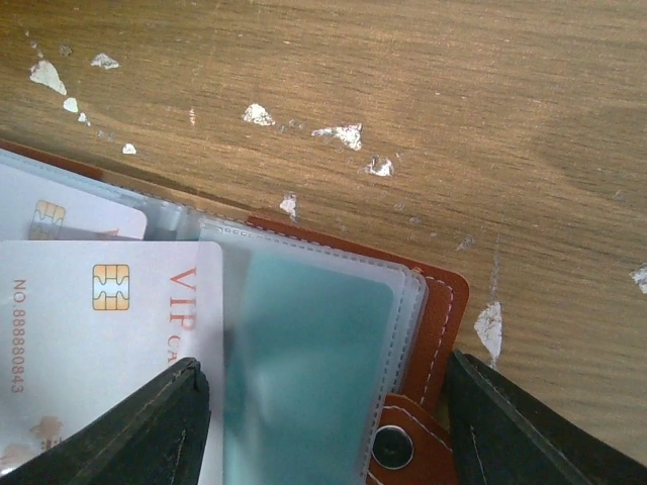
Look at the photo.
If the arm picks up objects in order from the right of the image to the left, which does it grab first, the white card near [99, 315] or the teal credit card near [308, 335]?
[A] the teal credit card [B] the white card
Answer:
A
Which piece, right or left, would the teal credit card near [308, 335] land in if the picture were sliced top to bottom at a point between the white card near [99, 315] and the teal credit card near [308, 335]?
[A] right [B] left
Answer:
A
